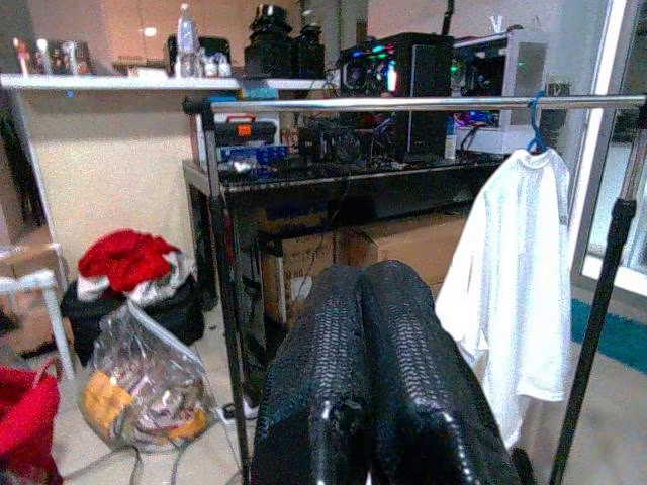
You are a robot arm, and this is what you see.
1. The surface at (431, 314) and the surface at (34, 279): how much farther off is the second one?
roughly 1200 mm
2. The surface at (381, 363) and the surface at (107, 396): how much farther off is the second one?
roughly 1090 mm
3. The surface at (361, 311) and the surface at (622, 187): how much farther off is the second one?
roughly 622 mm
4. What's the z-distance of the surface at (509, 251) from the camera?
roughly 704 mm
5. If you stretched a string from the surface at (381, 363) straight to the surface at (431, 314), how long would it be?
roughly 14 mm
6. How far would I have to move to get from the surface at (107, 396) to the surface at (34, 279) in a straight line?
roughly 447 mm
